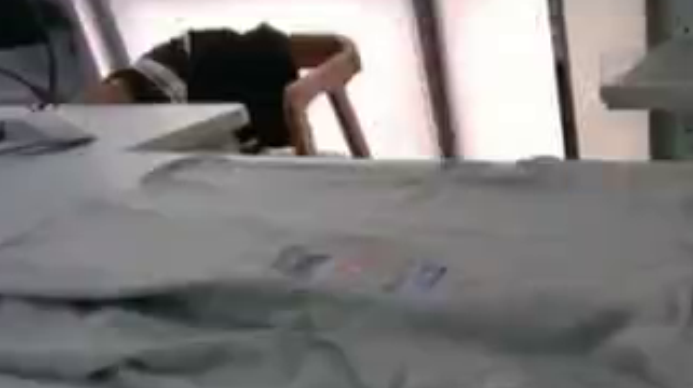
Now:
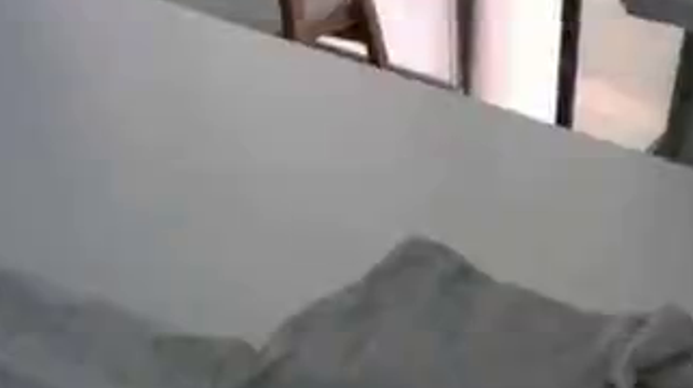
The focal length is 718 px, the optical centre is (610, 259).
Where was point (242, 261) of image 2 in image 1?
[478, 248]
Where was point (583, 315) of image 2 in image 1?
[688, 229]
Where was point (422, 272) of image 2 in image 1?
[585, 231]
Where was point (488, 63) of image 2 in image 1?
hidden
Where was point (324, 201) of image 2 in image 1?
[504, 216]
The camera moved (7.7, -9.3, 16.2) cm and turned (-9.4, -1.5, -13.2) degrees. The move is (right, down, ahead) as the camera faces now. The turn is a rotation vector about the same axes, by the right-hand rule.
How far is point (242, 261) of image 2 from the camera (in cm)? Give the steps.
Match in image 1: (478, 248)
Lens distortion: small
Without the rotation = (478, 248) rotated by (9.4, 1.5, 13.2) degrees = (515, 102)
Disparity in x = 515 - 242 = 273 px
Pixels from centre = 515 - 610 = -95 px
Depth = (focal length * move right - pixels from centre * move ahead) / disparity = (718 * 7.7 - (-95) * 16.2) / 273 = (5528.6 - (-1539)) / 273 = 7067.6 / 273 = 25.9 cm
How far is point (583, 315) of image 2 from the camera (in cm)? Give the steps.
Match in image 1: (688, 229)
Lens distortion: small
Without the rotation = (688, 229) rotated by (9.4, 1.5, 13.2) degrees = (727, 131)
Disparity in y = 131 - 315 = -184 px
Pixels from centre = 131 - 259 = -128 px
Depth = (focal length * move down - pixels from centre * move ahead) / disparity = (718 * (-9.3) - (-128) * 16.2) / (-184) = (-6677.4 - (-2073.6)) / (-184) = -4603.8 / (-184) = 25.0 cm
